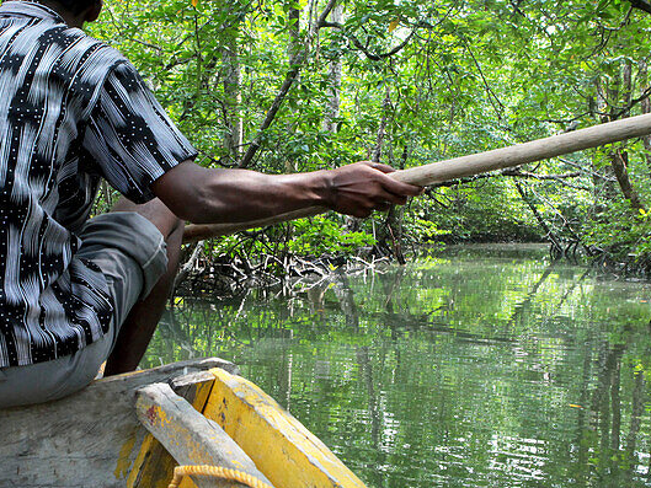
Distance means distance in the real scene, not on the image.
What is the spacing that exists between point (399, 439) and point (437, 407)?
2.53 ft

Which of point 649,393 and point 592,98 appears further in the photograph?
point 592,98

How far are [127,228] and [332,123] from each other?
27.2ft

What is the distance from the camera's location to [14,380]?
1.63 metres

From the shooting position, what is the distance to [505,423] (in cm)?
498

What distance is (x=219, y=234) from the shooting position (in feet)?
7.60

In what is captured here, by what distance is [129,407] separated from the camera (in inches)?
74.3

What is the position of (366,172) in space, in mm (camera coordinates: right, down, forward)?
(81, -150, 1733)

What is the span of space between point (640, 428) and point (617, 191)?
37.4 ft

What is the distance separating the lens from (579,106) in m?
9.15

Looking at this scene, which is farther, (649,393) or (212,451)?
(649,393)

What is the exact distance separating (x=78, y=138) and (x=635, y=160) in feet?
39.9

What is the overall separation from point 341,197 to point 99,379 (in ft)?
2.37

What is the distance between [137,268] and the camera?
1922 mm

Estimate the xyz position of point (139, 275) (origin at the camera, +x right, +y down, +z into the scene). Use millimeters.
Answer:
(-448, 77, 1943)

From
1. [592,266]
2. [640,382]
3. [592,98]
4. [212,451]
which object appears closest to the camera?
[212,451]

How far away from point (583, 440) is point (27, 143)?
403 cm

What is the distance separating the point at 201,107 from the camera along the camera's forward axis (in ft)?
25.4

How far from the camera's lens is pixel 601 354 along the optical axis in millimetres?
7416

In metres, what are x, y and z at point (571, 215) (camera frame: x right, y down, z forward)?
(6.66, -0.80, 23.57)

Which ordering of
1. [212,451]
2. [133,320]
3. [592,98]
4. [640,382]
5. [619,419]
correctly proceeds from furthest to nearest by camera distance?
[592,98]
[640,382]
[619,419]
[133,320]
[212,451]

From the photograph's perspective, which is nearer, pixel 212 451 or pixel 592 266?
pixel 212 451

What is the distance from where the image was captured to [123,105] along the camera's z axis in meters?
1.56
